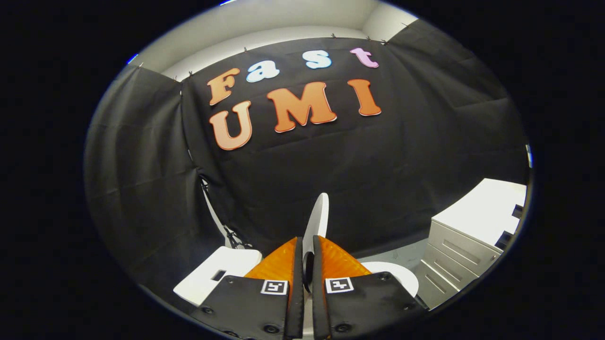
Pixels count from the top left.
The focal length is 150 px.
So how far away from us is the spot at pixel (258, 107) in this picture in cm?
Roughly 88.5 cm
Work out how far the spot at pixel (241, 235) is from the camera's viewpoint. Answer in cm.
Roughly 117.1 cm
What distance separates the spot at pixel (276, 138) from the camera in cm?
Roughly 92.3 cm
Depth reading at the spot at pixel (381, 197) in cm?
Roughly 100.0 cm
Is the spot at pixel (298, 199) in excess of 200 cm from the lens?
No
